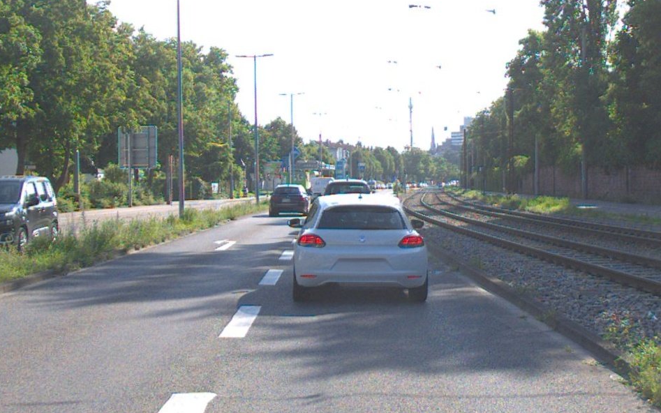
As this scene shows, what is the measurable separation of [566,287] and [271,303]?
4095mm

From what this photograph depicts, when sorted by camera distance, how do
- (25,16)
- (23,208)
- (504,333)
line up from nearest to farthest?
1. (504,333)
2. (23,208)
3. (25,16)

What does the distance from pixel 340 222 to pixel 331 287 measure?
32.3 inches

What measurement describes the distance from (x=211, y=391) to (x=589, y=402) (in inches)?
110

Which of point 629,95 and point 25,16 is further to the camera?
point 25,16

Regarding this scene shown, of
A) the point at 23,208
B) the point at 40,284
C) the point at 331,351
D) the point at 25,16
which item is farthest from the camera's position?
the point at 25,16

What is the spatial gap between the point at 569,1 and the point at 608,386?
6564 cm

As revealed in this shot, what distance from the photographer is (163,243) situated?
30014 mm

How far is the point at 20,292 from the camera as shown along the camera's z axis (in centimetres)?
1696

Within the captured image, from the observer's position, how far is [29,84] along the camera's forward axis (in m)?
63.3

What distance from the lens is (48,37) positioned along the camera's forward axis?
2410 inches

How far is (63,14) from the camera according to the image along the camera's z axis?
61852 millimetres

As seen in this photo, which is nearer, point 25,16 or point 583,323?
point 583,323

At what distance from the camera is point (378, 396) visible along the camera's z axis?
26.9 feet

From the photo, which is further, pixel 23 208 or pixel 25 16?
pixel 25 16

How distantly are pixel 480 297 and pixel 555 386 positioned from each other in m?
7.14

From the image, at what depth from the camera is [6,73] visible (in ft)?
184

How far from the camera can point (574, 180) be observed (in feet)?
253

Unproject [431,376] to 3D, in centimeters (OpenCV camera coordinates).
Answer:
(82, 131, 913)

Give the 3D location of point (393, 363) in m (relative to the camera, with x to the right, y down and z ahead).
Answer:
(0.54, 1.29, 9.73)

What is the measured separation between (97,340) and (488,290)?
6974 millimetres

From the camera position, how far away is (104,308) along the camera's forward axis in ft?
47.9

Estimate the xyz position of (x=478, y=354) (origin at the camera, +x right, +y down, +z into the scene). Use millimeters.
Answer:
(1361, 1302, 10352)
